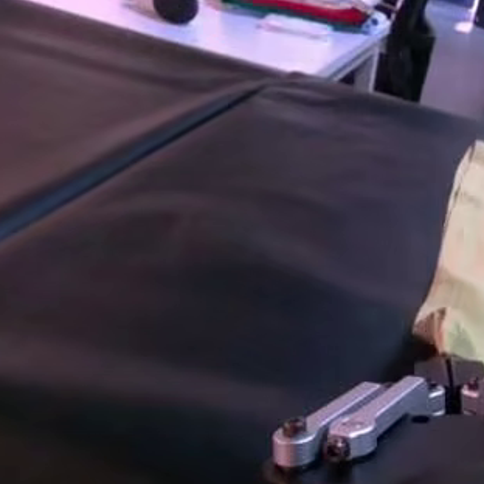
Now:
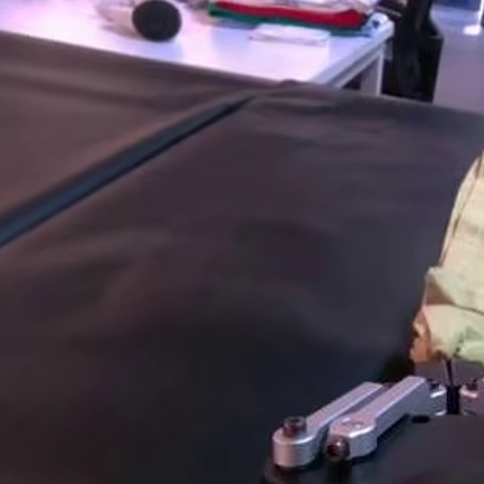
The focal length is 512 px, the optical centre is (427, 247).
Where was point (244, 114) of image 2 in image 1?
[259, 101]
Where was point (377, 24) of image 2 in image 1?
[376, 22]
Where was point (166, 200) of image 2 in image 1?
[200, 171]
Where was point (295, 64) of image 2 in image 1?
[299, 56]
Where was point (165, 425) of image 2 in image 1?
[218, 335]
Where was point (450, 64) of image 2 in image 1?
[441, 62]
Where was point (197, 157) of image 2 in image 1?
[222, 136]
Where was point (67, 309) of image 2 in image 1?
[133, 250]
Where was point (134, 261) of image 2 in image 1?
[180, 218]
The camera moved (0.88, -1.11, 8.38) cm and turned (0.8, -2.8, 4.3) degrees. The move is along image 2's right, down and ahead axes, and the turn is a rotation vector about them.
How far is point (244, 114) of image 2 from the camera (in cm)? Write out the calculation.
Same point in image 1: (259, 101)
Lens distortion: small
With the camera's turn undone = (259, 101) rotated by (-0.8, 2.8, -4.3) degrees = (277, 123)
Disparity in x = 277 - 244 = 33 px
Pixels from centre = 277 - 427 = -150 px
Depth = (focal length * move right - pixels from centre * move ahead) / disparity = (512 * 0.88 - (-150) * 8.38) / 33 = (450.56 - (-1257)) / 33 = 1707.56 / 33 = 51.7 cm
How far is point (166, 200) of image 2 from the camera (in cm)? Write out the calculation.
Same point in image 1: (200, 171)
Lens distortion: small
With the camera's turn undone = (200, 171) rotated by (-0.8, 2.8, -4.3) degrees = (225, 196)
Disparity in x = 225 - 166 = 59 px
Pixels from centre = 225 - 427 = -202 px
Depth = (focal length * move right - pixels from centre * move ahead) / disparity = (512 * 0.88 - (-202) * 8.38) / 59 = (450.56 - (-1692.76)) / 59 = 2143.32 / 59 = 36.3 cm
